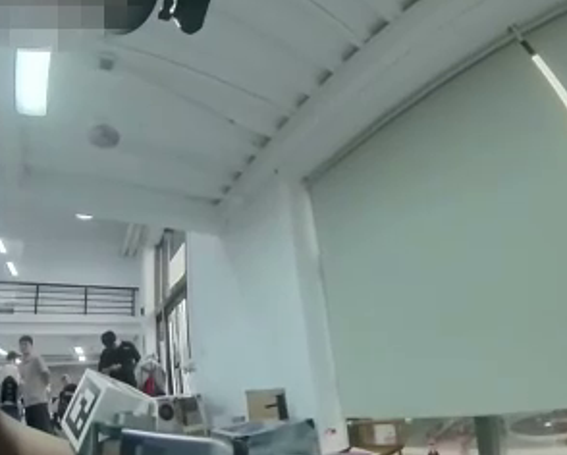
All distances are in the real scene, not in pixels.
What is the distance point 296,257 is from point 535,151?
150.0cm

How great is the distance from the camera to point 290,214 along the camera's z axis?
2162 millimetres

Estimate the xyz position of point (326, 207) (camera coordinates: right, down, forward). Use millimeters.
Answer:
(310, -151, 2142)

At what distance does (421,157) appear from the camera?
5.177 ft

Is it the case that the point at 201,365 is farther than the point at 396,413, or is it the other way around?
the point at 201,365

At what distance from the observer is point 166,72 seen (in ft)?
5.78

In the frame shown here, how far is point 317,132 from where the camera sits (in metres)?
2.05

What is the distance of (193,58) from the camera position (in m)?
1.72

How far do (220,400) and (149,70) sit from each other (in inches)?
107.74

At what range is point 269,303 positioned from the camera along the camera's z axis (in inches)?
83.84

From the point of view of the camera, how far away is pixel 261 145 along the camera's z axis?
2451mm

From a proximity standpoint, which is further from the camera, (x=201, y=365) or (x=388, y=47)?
(x=201, y=365)

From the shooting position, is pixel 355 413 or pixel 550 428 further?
pixel 355 413

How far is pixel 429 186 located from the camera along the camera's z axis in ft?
4.90

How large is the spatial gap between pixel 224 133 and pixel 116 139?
818 millimetres

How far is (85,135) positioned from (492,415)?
3001 millimetres

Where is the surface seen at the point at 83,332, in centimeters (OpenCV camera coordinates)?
(-448.2, 203.2, 565.2)

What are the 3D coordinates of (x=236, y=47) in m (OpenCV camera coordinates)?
(-0.289, -1.060, 1.694)

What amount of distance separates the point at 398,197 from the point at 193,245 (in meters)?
2.85

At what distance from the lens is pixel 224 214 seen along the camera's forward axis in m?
3.04

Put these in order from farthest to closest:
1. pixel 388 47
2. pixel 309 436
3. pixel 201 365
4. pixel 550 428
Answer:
pixel 201 365 → pixel 388 47 → pixel 309 436 → pixel 550 428

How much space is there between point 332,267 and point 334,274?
0.06 meters

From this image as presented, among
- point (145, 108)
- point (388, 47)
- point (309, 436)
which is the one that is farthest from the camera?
point (145, 108)
